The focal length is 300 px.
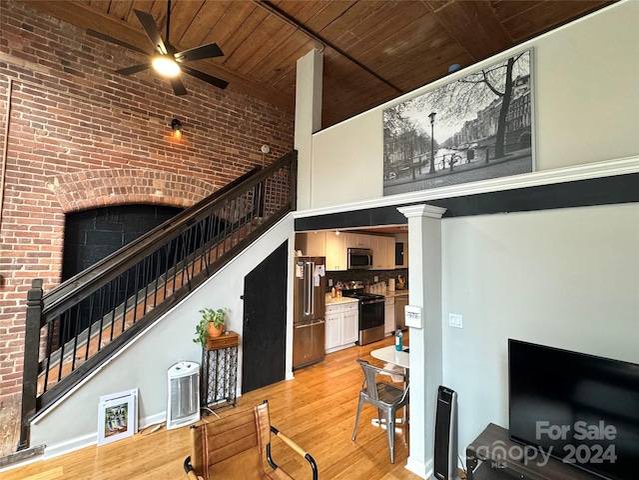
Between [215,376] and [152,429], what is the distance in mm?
772

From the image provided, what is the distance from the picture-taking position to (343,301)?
5.97 meters

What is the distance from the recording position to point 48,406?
2.61 meters

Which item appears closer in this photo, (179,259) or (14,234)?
(14,234)

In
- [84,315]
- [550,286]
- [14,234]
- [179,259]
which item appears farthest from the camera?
[179,259]

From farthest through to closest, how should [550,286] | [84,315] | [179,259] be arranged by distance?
[179,259]
[84,315]
[550,286]

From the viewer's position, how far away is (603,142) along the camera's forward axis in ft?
6.67

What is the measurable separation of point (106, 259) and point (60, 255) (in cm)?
93

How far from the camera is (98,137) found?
3.93m

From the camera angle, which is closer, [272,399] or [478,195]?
[478,195]

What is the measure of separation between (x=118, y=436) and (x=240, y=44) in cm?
501

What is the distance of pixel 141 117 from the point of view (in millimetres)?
4297

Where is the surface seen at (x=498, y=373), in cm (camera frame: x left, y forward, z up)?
(-150, 247, -111)

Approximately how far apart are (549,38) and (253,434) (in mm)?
3694

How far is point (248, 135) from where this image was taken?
18.0 ft

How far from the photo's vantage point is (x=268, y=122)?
581 centimetres

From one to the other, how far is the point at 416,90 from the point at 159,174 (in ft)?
12.2

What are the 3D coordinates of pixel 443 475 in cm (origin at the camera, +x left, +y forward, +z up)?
(-103, 245, -195)

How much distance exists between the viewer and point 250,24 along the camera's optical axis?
3.89m

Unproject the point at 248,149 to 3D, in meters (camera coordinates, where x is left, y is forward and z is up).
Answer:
(1.33, 5.49, 1.68)

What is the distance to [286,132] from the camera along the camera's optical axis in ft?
20.2

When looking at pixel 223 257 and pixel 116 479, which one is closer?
pixel 116 479

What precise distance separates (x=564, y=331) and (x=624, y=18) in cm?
217
